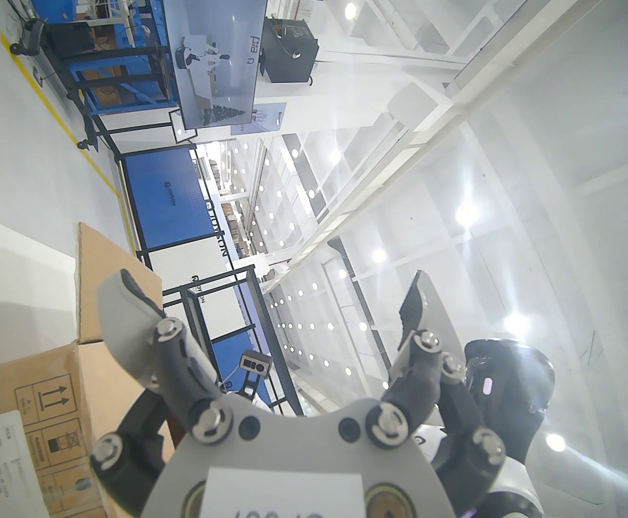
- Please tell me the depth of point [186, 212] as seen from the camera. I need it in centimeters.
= 320.2
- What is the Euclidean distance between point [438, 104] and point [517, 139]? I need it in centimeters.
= 134.6
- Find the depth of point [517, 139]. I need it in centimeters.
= 345.2
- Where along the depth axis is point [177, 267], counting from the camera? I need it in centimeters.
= 302.2
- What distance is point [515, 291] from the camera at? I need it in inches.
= 150.4
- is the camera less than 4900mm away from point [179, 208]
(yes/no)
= Yes.
